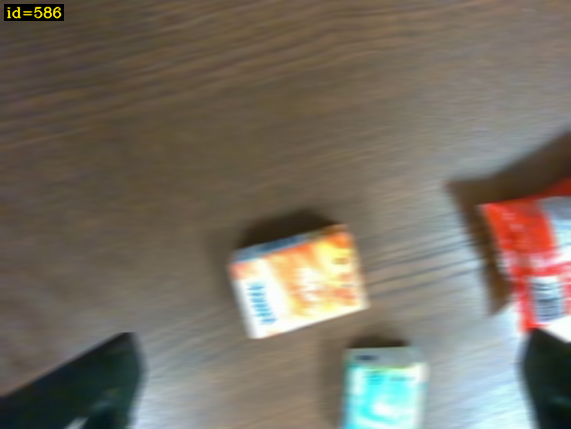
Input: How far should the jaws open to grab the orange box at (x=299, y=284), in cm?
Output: 7.5 cm
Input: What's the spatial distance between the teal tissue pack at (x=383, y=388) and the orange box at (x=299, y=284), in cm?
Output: 9.7 cm
